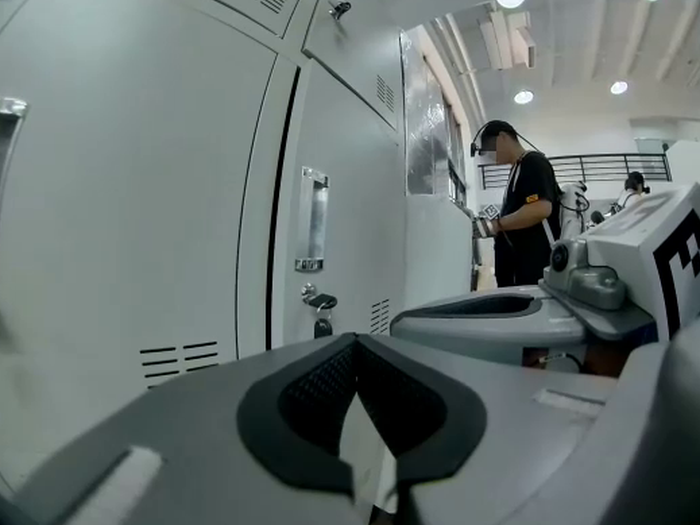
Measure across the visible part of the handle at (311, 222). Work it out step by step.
Real span ≈ 12.1 cm
Endpoints: (309, 270), (315, 171)
Span in pixels = √((315 - 309)² + (270 - 171)²) = 99 px
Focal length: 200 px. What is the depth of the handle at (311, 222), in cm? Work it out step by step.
Distance = focal length · real span / span in pixels = 200 · 12.1 / 99 = 24.4 cm
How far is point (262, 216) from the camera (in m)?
0.189
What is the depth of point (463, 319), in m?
0.099
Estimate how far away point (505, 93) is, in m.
4.100
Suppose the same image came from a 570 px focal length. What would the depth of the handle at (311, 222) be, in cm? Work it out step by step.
Distance = focal length · real span / span in pixels = 570 · 12.1 / 99 = 69.7 cm
